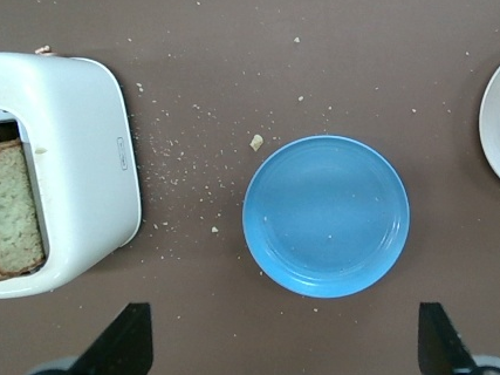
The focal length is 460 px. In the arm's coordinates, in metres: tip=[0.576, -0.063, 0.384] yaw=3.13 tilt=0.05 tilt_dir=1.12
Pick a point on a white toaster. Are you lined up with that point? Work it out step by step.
White toaster: at (57, 103)
Where the gripper would land: (313, 151)
Error right in the image ~ -0.226 m
Error up in the image ~ 0.066 m
Image right, in the arm's axes = (cos(yaw), sin(yaw)) = (cos(3.13), sin(3.13)) = (-1.000, 0.012)
Image up, in the arm's axes = (-sin(yaw), cos(yaw)) = (-0.012, -1.000)
Move = error right * image right + error up * image up = -0.226 * (-1.000, 0.012) + 0.066 * (-0.012, -1.000) = (0.225, -0.069) m
Target = tip + move = (0.576, -0.063) + (0.225, -0.069) = (0.801, -0.132) m
Distance to move = sqrt(0.225**2 + (-0.069)**2) = 0.235 m
Lined up (within 0.02 m)? 0.235 >= 0.02, so no
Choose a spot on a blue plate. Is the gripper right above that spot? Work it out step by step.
Blue plate: at (326, 205)
Where the gripper would land: (313, 151)
Error right in the image ~ 0.014 m
Error up in the image ~ -0.068 m
Image right, in the arm's axes = (cos(yaw), sin(yaw)) = (cos(3.13), sin(3.13)) = (-1.000, 0.012)
Image up, in the arm's axes = (-sin(yaw), cos(yaw)) = (-0.012, -1.000)
Move = error right * image right + error up * image up = 0.014 * (-1.000, 0.012) + (-0.068) * (-0.012, -1.000) = (-0.013, 0.068) m
Target = tip + move = (0.576, -0.063) + (-0.013, 0.068) = (0.563, 0.005) m
Distance to move = sqrt((-0.013)**2 + 0.068**2) = 0.069 m
Lined up (within 0.02 m)? 0.069 >= 0.02, so no
